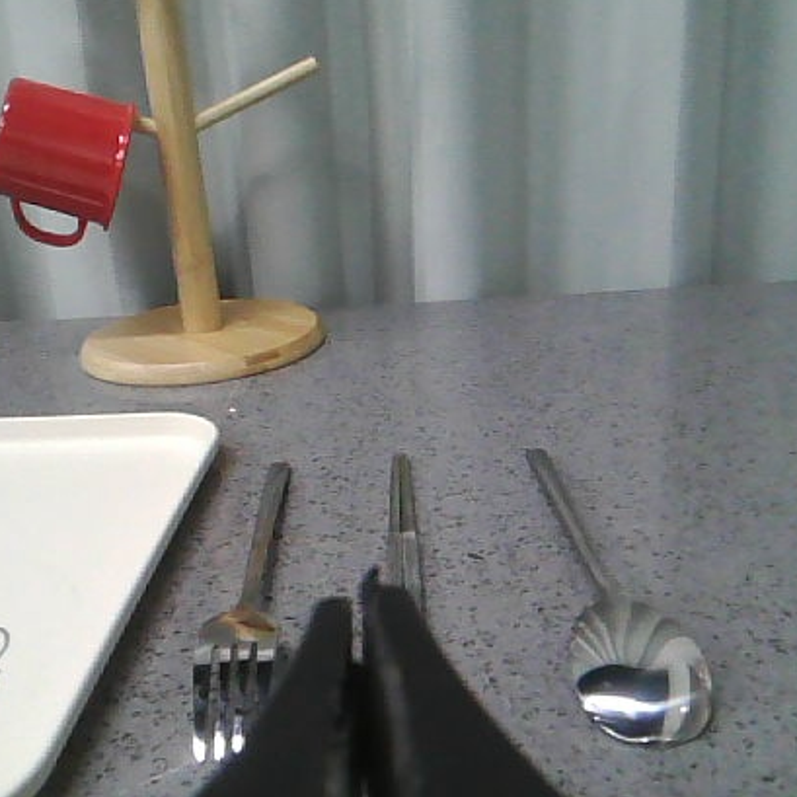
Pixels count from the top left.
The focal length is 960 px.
- To bring the handle at (256, 591) into the middle of the view after focusing on the spoon at (640, 673), should I tell the operator to pan left or right?
- Left.
- If a person looks straight into the lens, is the spoon at (640, 673) on their left side relative to the fork at (238, 653)?
- Yes.
